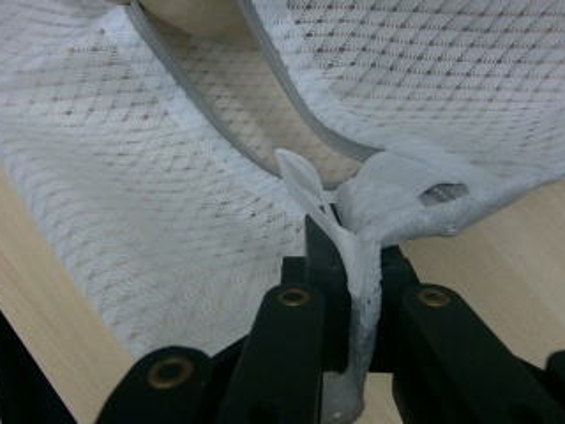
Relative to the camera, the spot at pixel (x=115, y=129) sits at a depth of 17.4 centimetres.
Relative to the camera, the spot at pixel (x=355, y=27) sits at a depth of 15.5 centimetres.
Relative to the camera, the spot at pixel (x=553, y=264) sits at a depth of 15.4 centimetres.
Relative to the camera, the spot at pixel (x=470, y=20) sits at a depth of 15.3 centimetres.
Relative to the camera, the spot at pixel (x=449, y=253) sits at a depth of 15.9 centimetres.
